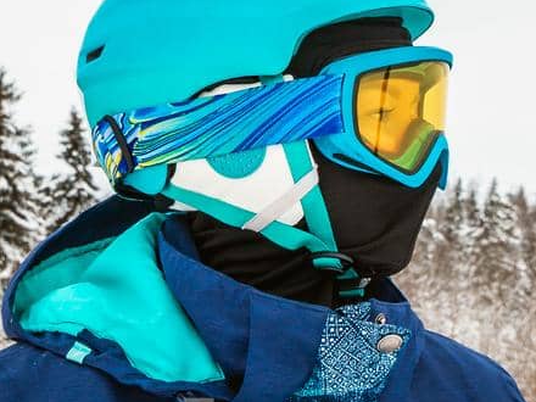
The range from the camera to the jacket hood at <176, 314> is 1.114m.
